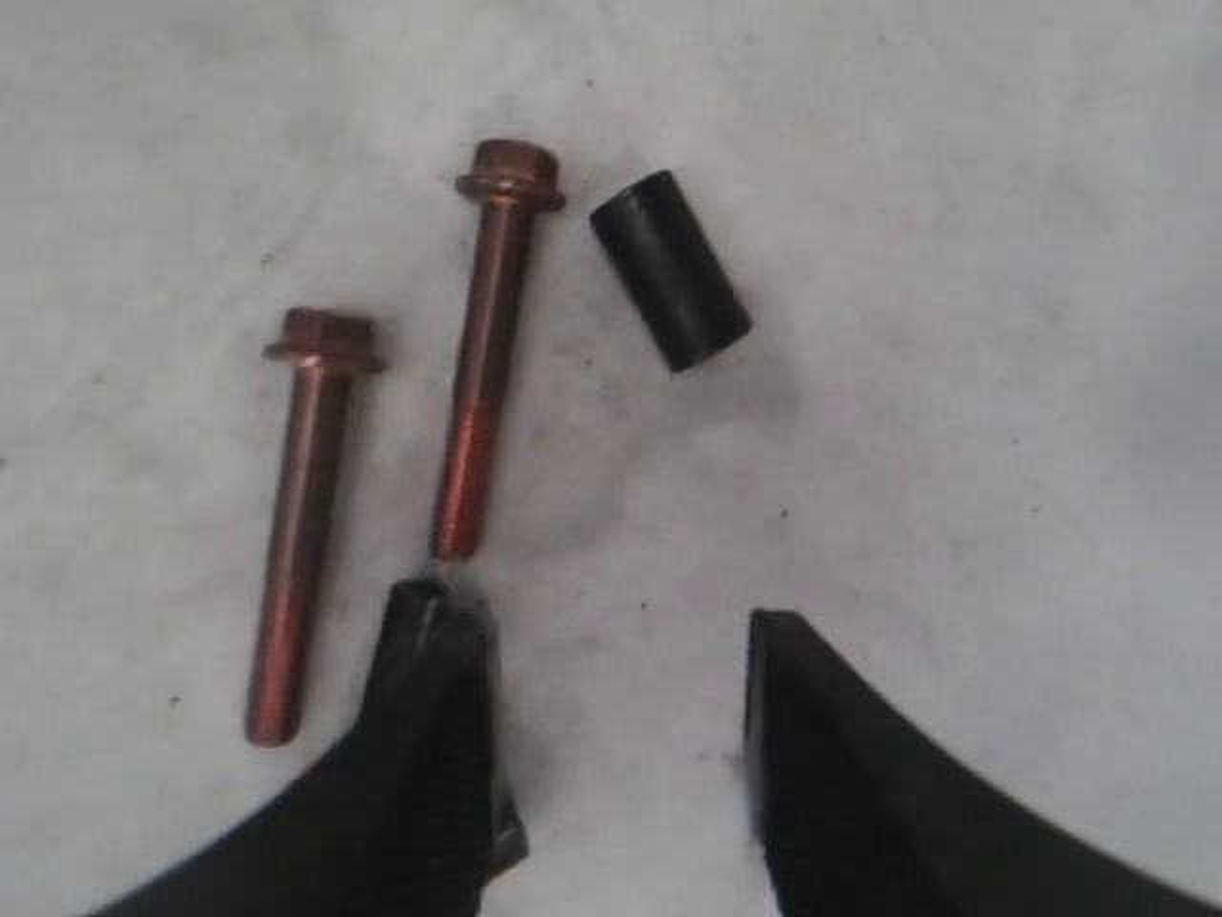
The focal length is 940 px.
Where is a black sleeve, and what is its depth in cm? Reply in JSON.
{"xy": [669, 268], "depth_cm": 16.8}
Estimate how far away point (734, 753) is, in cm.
18.4
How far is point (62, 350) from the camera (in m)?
0.155
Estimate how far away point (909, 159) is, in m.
0.188
